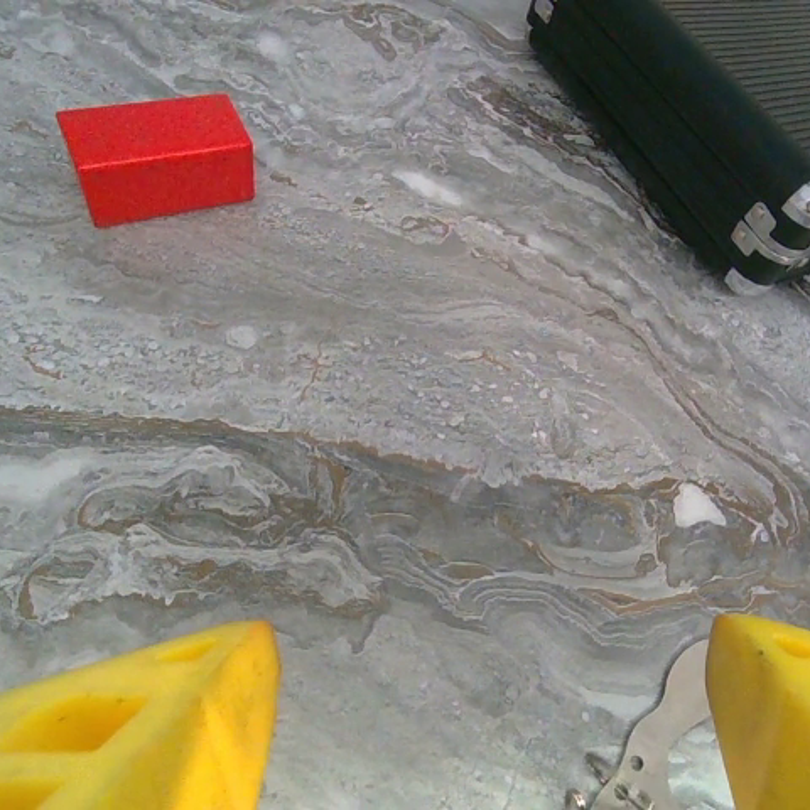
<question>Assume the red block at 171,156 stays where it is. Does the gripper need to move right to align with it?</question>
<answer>No</answer>
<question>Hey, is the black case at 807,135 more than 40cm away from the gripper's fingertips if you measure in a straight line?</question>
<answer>No</answer>
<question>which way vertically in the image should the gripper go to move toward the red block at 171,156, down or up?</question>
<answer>up</answer>
